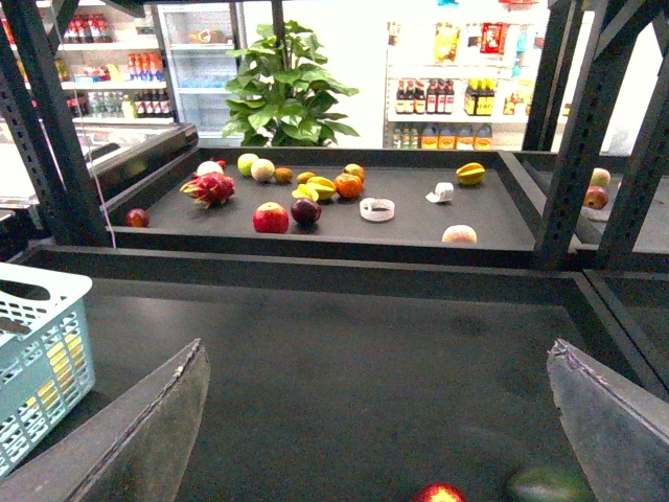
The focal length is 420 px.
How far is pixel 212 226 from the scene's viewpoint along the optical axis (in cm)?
115.5

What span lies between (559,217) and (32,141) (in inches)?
41.25

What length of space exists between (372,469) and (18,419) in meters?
0.448

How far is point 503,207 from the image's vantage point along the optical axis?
1.229 m

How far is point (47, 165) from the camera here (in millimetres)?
872

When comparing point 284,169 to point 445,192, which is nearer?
point 445,192

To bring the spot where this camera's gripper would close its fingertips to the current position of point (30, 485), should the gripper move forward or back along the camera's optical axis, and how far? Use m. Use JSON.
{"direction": "back", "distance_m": 0.044}

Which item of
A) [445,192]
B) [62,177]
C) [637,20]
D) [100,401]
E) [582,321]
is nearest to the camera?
[637,20]

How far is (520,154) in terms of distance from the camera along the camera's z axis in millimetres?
1497

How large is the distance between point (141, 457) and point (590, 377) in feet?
0.284

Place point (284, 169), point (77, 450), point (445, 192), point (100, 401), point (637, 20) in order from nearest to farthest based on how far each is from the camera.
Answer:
point (77, 450)
point (637, 20)
point (100, 401)
point (445, 192)
point (284, 169)

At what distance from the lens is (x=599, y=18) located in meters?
0.615

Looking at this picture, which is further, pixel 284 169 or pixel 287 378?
pixel 284 169

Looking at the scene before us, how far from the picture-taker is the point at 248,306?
847 millimetres

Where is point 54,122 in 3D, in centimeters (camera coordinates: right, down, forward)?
(-56.7, -27.0, 83.4)

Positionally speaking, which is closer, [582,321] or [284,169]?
[582,321]

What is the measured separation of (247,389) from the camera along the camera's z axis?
668mm

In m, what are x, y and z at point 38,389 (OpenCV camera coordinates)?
(-0.372, 0.167, 0.516)

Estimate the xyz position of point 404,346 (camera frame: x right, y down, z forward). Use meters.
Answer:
(0.123, 0.161, 0.743)

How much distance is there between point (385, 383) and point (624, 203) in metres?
0.549

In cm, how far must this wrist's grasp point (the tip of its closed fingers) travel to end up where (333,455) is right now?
53.3

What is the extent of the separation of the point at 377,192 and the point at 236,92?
135.5cm

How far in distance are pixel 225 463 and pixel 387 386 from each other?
0.267 meters

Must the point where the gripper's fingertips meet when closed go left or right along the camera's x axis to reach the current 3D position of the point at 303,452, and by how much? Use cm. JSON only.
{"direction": "left", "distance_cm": 5.2}

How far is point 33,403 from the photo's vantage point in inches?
20.79

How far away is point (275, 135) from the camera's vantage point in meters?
2.362

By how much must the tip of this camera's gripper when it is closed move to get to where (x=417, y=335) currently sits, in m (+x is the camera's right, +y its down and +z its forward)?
(0.144, 0.123, 0.668)
